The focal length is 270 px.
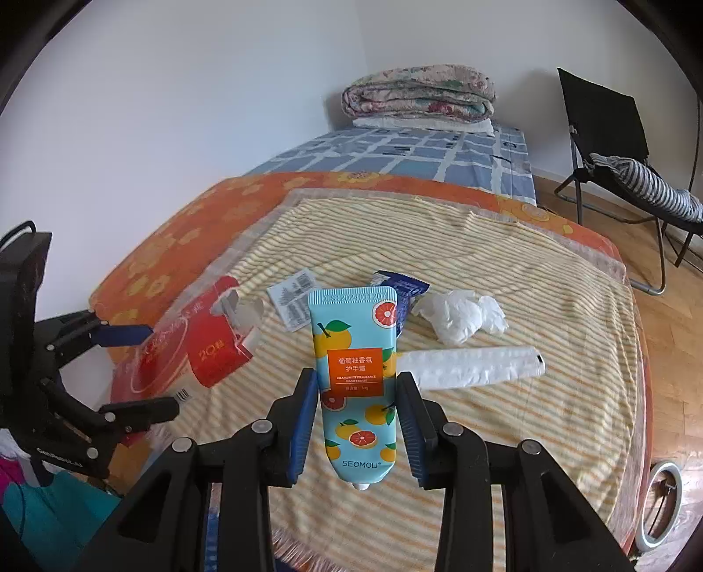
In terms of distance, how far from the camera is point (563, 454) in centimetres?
15.5

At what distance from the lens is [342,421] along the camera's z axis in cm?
11.9

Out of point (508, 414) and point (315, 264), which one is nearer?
point (508, 414)

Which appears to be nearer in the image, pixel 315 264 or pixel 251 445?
pixel 251 445

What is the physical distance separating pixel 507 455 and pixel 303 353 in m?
0.224

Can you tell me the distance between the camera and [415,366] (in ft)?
0.740

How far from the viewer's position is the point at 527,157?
0.692 metres

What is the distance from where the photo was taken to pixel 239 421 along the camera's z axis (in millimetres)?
225

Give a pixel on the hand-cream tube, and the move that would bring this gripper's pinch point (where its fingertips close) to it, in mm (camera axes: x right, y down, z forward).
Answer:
[356, 374], offset (0, -7, -15)

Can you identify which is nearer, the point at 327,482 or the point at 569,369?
the point at 327,482

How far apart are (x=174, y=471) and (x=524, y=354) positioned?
0.270m

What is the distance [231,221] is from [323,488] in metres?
0.552

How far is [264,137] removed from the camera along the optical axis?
926 mm

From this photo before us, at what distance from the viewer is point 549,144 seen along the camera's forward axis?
107.3 cm

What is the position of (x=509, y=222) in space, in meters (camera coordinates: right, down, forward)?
(0.245, -0.131, 0.360)

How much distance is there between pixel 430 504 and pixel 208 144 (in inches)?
43.05

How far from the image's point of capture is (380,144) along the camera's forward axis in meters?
0.856

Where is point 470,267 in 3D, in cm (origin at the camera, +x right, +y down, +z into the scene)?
(14.7, -4.9, 31.6)
